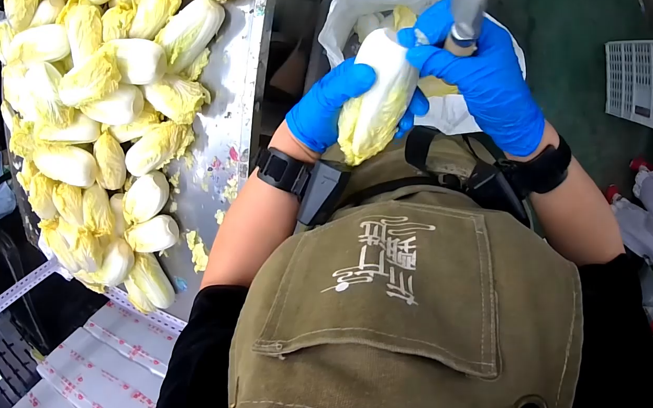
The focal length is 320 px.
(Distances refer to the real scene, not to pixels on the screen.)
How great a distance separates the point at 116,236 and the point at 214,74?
1.426 feet

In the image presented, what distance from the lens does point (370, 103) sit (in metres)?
0.258

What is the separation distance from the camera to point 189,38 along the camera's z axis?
1.419ft

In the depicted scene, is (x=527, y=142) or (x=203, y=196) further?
(x=203, y=196)

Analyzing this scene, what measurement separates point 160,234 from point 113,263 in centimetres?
14.2

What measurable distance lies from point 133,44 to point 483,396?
1.966 feet

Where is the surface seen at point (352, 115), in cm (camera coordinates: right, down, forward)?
(2.3, -7.9, 28.1)

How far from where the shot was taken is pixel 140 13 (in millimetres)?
409

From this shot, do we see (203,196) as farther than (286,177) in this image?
Yes

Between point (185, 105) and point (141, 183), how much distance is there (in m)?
0.210

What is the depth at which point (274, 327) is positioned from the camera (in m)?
0.176

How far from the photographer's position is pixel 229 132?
0.538 metres

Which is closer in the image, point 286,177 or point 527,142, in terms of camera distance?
point 527,142

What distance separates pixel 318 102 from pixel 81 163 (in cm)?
49.6

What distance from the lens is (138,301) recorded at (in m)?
0.689

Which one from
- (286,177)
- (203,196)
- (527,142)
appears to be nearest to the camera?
(527,142)

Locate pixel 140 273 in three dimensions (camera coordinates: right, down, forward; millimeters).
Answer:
(-429, 171, 649)

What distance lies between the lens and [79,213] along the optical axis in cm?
55.7

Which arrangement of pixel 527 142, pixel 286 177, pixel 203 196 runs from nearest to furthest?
pixel 527 142
pixel 286 177
pixel 203 196

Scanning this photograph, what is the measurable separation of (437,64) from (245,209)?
0.236 meters

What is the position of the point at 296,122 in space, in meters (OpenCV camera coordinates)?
(-0.029, -0.081, 0.309)

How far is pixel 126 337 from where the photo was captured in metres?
1.077

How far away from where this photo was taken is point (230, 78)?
503mm
